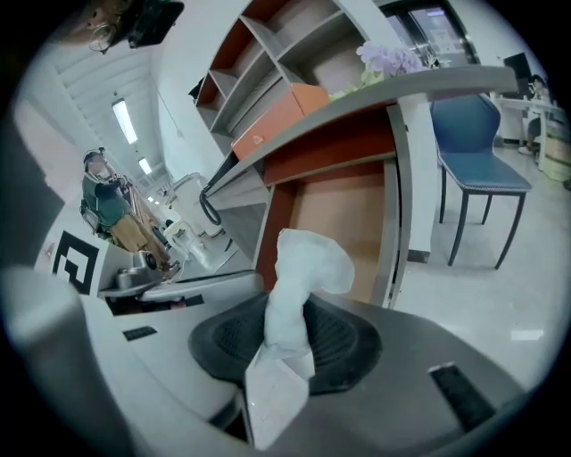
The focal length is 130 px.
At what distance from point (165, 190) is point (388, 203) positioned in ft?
21.253

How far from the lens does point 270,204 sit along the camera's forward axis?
23.9cm

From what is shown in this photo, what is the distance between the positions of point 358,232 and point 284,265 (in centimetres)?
12.9

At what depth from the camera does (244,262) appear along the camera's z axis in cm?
91.6

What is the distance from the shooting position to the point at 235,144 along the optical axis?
32.3cm

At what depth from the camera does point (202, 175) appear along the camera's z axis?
1.743 m

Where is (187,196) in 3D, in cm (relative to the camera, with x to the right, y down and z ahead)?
(-119.9, -37.4, 145.4)

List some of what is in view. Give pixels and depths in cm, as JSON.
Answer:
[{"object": "crumpled paper", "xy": [303, 263], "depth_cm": 9.7}]

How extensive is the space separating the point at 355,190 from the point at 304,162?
0.291ft

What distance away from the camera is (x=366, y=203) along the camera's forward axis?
0.173 metres

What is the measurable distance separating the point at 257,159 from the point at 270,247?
15.4cm

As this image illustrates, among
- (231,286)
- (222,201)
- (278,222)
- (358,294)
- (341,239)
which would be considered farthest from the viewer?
(222,201)

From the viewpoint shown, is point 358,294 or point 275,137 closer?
point 275,137

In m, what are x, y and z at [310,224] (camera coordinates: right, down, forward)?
(0.047, -0.004, 0.236)

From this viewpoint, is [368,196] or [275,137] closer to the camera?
[275,137]

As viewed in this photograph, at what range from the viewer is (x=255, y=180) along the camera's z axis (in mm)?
256

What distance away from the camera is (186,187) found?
4.569 ft

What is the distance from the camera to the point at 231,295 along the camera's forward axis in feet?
0.342
